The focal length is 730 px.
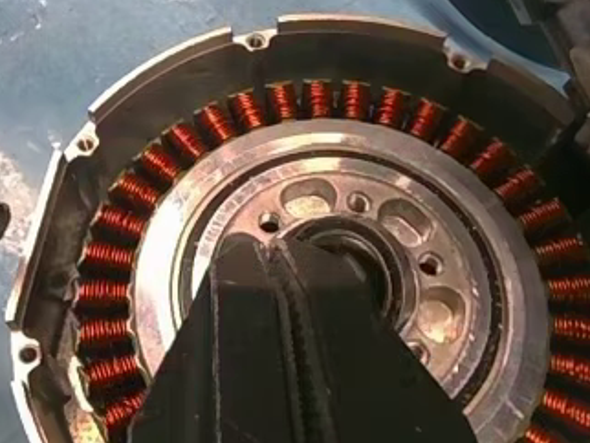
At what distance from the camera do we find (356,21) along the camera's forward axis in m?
0.123

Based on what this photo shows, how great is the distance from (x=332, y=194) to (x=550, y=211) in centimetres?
3.3

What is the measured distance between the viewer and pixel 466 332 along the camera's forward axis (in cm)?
10.7

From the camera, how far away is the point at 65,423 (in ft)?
0.318

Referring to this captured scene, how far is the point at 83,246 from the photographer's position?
11.2 centimetres

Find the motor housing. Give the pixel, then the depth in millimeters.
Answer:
(462,216), 116 millimeters

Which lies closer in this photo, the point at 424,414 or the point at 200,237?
the point at 424,414

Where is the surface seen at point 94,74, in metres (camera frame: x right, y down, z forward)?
(-0.044, -0.033, 0.156)

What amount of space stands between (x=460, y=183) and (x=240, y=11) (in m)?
0.074

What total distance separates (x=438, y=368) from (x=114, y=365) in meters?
0.045

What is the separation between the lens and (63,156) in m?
0.109

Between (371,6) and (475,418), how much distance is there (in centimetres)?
9.9

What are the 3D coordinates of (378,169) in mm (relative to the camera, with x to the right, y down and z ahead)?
(13, -8, 118)

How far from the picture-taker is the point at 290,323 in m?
0.079

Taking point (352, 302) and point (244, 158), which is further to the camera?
point (244, 158)

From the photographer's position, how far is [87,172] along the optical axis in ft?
0.373

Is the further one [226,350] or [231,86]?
[231,86]

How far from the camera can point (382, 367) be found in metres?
0.071
